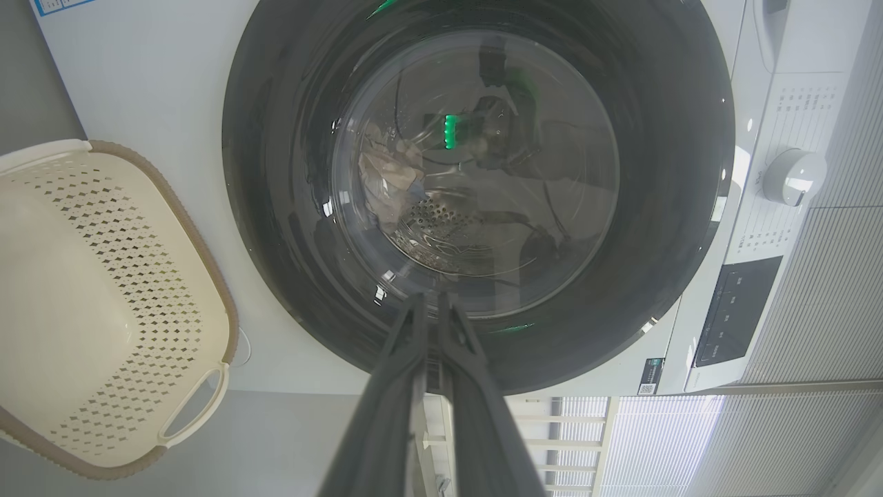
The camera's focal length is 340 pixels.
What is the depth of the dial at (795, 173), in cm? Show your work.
True size ≈ 5.4 cm
Opposite edges: (784, 203), (804, 150)
Apparent size = √((804 - 784)² + (203 - 150)²) = 57 px
Distance from the camera = focal length · true size / apparent size = 340 · 5.4 / 57 = 32.2 cm
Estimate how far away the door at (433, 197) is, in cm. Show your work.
True size ≈ 48.7 cm
Opposite edges: (228, 197), (716, 197)
Apparent size = 716 - 228 = 488 px
Distance from the camera = focal length · true size / apparent size = 340 · 48.7 / 488 = 33.9 cm
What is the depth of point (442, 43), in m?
0.327
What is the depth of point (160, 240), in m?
0.389
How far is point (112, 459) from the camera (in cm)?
32.8
